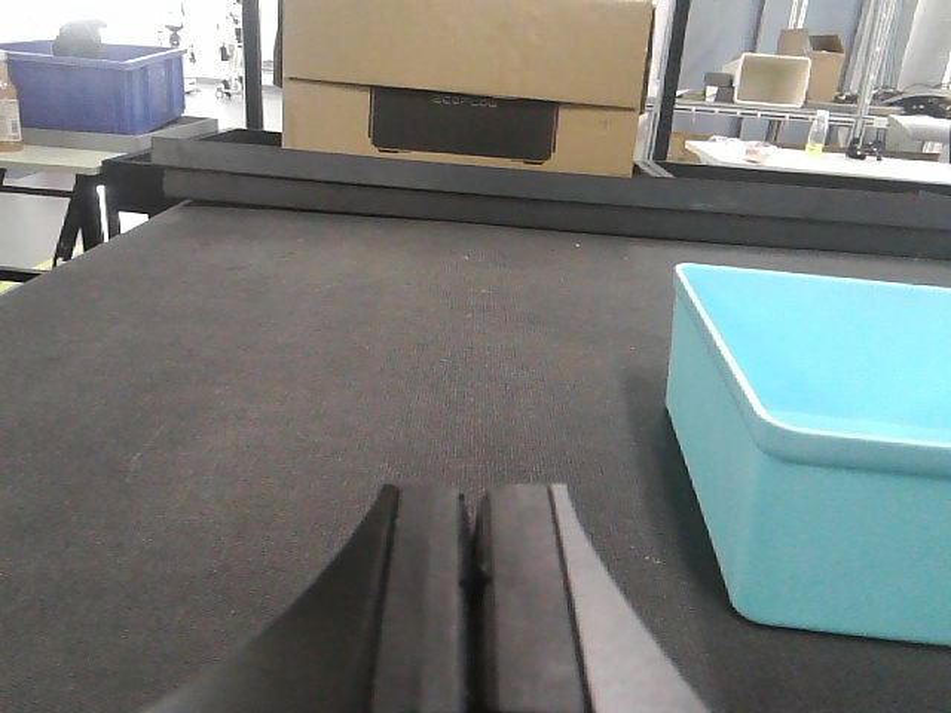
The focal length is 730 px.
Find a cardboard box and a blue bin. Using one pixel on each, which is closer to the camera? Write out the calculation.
Cardboard box: at (486, 82), depth ≈ 95.3 cm
Blue bin: at (810, 382), depth ≈ 51.8 cm
Compare the depths: 51.8 < 95.3
Answer: blue bin
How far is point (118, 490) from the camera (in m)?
0.382
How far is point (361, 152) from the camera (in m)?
0.985
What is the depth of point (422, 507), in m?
0.098
